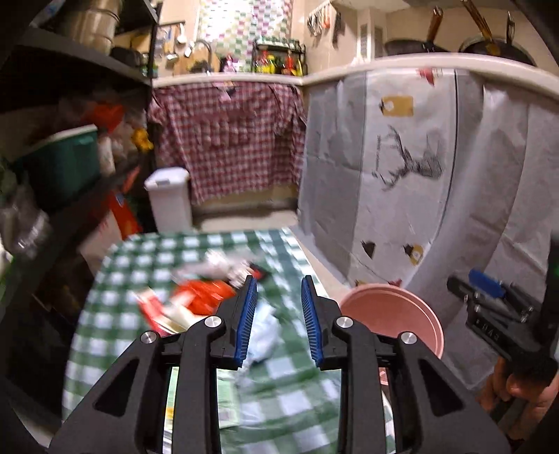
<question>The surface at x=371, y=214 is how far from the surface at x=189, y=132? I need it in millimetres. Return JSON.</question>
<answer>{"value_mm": 920}</answer>
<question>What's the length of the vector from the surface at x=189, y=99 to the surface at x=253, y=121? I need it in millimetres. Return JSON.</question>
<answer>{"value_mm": 359}</answer>
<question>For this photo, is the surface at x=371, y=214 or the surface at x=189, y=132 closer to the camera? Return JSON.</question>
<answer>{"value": "surface at x=371, y=214"}</answer>
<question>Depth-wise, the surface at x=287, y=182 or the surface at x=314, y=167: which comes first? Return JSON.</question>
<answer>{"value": "surface at x=314, y=167"}</answer>
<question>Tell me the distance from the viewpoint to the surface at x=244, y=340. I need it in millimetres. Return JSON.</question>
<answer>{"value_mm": 74}</answer>
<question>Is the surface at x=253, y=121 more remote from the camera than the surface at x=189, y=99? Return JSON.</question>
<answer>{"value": true}</answer>
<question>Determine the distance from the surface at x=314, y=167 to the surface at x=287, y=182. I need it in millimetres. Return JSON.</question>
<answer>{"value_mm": 271}</answer>
